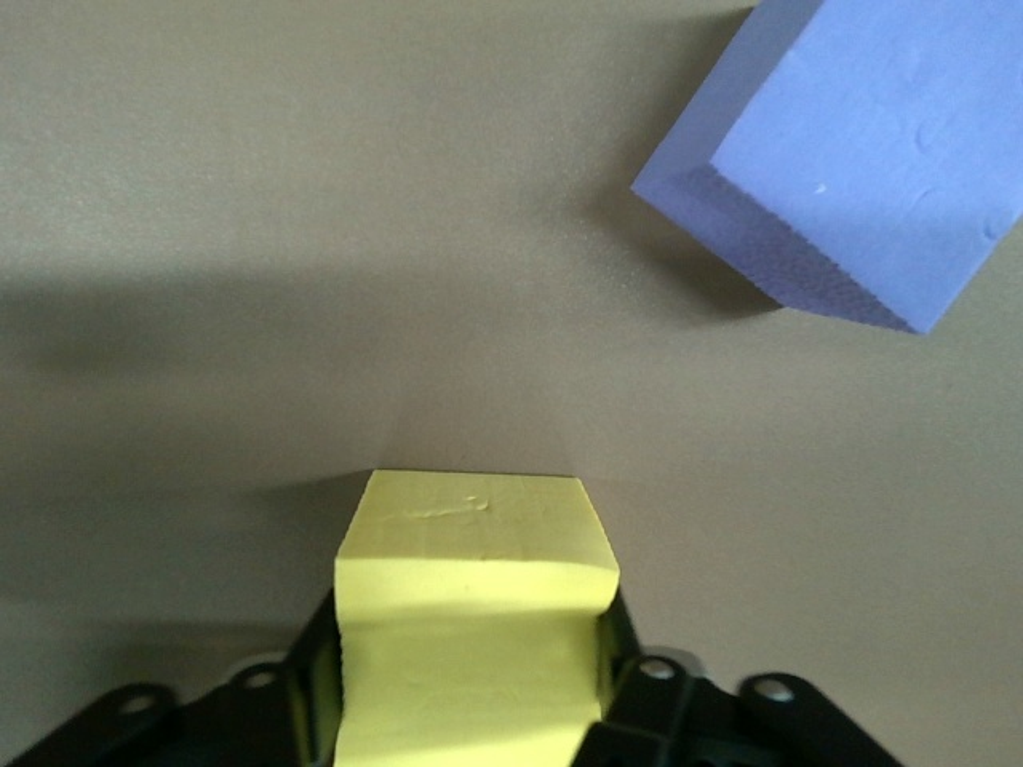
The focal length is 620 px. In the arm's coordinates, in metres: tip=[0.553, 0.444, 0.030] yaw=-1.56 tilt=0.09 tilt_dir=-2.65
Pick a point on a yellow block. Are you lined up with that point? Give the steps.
Yellow block: pixel (475, 617)
Where the gripper would land: (474, 611)
Gap right in the picture ≈ 0.001 m
Gap up in the picture ≈ 0.016 m
Picture right, in the arm's axes = (cos(yaw), sin(yaw)) = (cos(-1.56), sin(-1.56)) = (0.011, -1.000)
Picture up, in the arm's axes = (-sin(yaw), cos(yaw)) = (1.000, 0.011)
Move = gap right × picture right + gap up × picture up = 0.001 × (0.011, -1.000) + 0.016 × (1.000, 0.011) = (0.016, -0.001) m
Goal = tip + move = (0.553, 0.444) + (0.016, -0.001) = (0.569, 0.443) m
Distance to move = √(0.016² + (-0.001)²) = 0.016 m
Lined up (within 0.02 m)? 0.016 < 0.02, so yes
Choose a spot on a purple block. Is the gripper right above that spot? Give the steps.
Purple block: pixel (839, 176)
Where the gripper would land: (474, 611)
Gap right in the picture ≈ 0.073 m
Gap up in the picture ≈ 0.106 m
Picture right, in the arm's axes = (cos(yaw), sin(yaw)) = (cos(-1.56), sin(-1.56)) = (0.011, -1.000)
Picture up, in the arm's axes = (-sin(yaw), cos(yaw)) = (1.000, 0.011)
Move = gap right × picture right + gap up × picture up = 0.073 × (0.011, -1.000) + 0.106 × (1.000, 0.011) = (0.107, -0.072) m
Goal = tip + move = (0.553, 0.444) + (0.107, -0.072) = (0.660, 0.372) m
Distance to move = √(0.107² + (-0.072)²) = 0.129 m
Lined up (within 0.02 m)? 0.129 ≥ 0.02, so no
